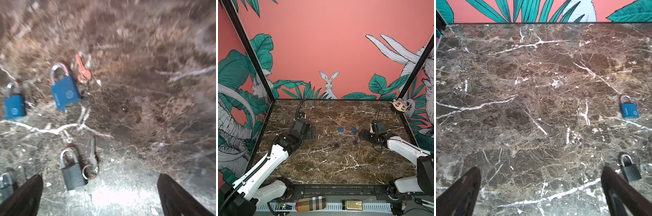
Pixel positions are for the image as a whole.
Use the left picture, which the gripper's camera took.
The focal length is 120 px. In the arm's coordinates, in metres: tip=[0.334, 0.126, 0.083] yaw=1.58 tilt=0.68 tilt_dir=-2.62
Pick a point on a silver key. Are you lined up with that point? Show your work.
Silver key: at (92, 149)
Spot straight below the gripper: (116, 160)
Gap right in the picture ≈ -0.032 m
Gap up in the picture ≈ 0.010 m
Picture right, in the arm's axes = (cos(yaw), sin(yaw)) = (cos(1.58), sin(1.58)) = (-0.009, 1.000)
Picture up, in the arm's axes = (-sin(yaw), cos(yaw)) = (-1.000, -0.009)
Move = gap right × picture right + gap up × picture up = -0.032 × (-0.009, 1.000) + 0.010 × (-1.000, -0.009) = (-0.010, -0.032) m
Goal = tip + move = (0.334, 0.126) + (-0.010, -0.032) = (0.324, 0.094) m
Distance to move = √((-0.010)² + (-0.032)²) = 0.034 m
Lined up (within 0.02 m)? 0.034 ≥ 0.02, so no
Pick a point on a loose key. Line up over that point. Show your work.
Loose key: at (82, 68)
Spot straight below the gripper: (116, 160)
Gap right in the picture ≈ -0.044 m
Gap up in the picture ≈ 0.114 m
Picture right, in the arm's axes = (cos(yaw), sin(yaw)) = (cos(1.58), sin(1.58)) = (-0.009, 1.000)
Picture up, in the arm's axes = (-sin(yaw), cos(yaw)) = (-1.000, -0.009)
Move = gap right × picture right + gap up × picture up = -0.044 × (-0.009, 1.000) + 0.114 × (-1.000, -0.009) = (-0.114, -0.045) m
Goal = tip + move = (0.334, 0.126) + (-0.114, -0.045) = (0.220, 0.081) m
Distance to move = √((-0.114)² + (-0.045)²) = 0.123 m
Lined up already (within 0.02 m)? 0.123 ≥ 0.02, so no
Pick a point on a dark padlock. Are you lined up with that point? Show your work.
Dark padlock: at (73, 173)
Spot straight below the gripper: (116, 160)
Gap right in the picture ≈ -0.055 m
Gap up in the picture ≈ -0.018 m
Picture right, in the arm's axes = (cos(yaw), sin(yaw)) = (cos(1.58), sin(1.58)) = (-0.009, 1.000)
Picture up, in the arm's axes = (-sin(yaw), cos(yaw)) = (-1.000, -0.009)
Move = gap right × picture right + gap up × picture up = -0.055 × (-0.009, 1.000) + (-0.018) × (-1.000, -0.009) = (0.018, -0.055) m
Goal = tip + move = (0.334, 0.126) + (0.018, -0.055) = (0.352, 0.071) m
Distance to move = √(0.018² + (-0.055)²) = 0.058 m
Lined up (within 0.02 m)? 0.058 ≥ 0.02, so no
